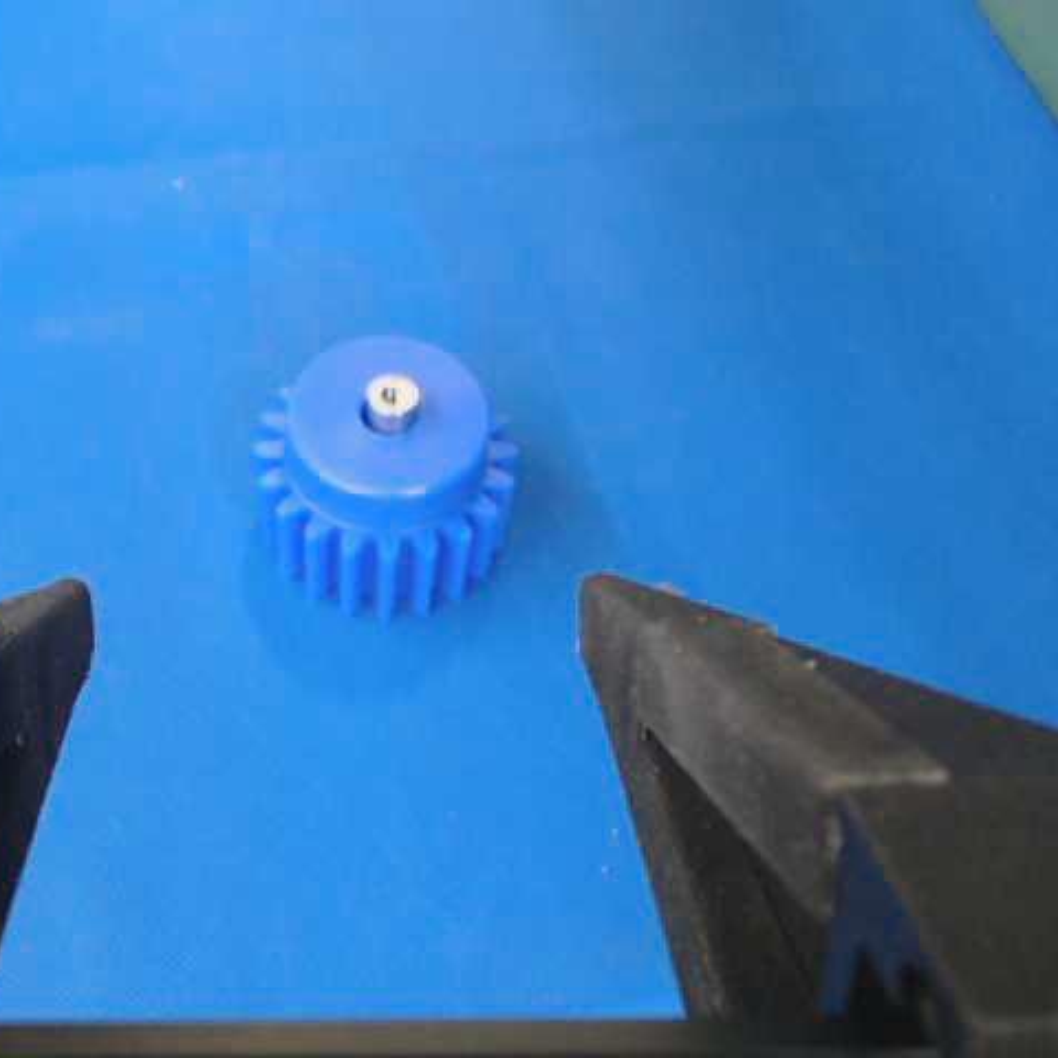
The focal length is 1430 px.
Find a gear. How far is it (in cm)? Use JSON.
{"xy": [386, 463], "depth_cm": 32.6}
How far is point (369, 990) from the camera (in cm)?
30.1
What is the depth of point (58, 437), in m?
0.381
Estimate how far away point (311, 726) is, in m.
0.335
